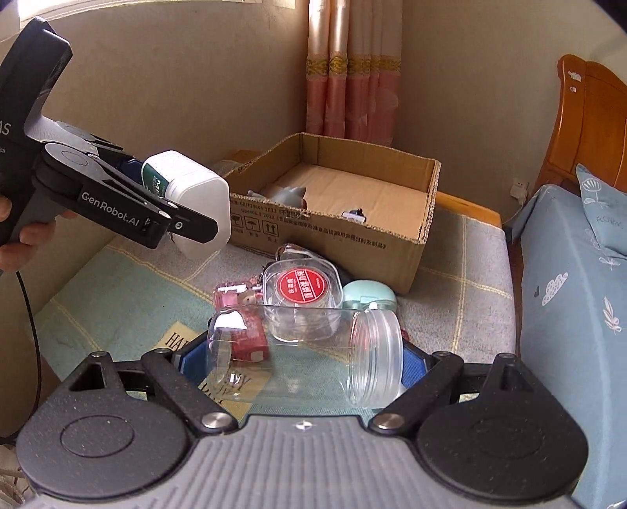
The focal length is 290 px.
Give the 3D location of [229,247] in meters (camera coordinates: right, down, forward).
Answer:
(-0.095, -0.027, 0.369)

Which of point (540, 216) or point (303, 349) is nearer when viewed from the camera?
point (303, 349)

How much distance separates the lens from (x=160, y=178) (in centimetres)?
18.6

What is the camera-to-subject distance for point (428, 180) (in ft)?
1.44

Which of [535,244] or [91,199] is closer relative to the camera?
[91,199]

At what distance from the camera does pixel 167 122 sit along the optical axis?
0.42 meters

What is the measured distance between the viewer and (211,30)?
39.4 centimetres

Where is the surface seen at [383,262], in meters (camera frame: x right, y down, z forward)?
(0.080, -0.006, 0.286)

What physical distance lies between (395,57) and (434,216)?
81.5cm

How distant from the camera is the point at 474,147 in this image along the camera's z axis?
1.11 metres

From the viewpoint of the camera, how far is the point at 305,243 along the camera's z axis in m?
0.32

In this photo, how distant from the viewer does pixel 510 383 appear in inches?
2.71

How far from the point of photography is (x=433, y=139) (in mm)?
1197

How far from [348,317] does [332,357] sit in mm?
19

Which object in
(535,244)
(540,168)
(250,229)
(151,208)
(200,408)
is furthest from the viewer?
(540,168)

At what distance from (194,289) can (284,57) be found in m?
0.65

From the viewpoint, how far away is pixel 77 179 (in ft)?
0.33

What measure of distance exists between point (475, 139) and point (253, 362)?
142.6 cm

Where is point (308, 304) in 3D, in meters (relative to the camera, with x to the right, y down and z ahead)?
(0.005, 0.031, 0.253)

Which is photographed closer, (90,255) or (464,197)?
(90,255)

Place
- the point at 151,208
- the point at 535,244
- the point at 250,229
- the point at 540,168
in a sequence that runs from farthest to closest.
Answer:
the point at 540,168 → the point at 535,244 → the point at 250,229 → the point at 151,208

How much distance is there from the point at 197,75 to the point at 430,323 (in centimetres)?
54.9

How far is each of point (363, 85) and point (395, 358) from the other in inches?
33.57
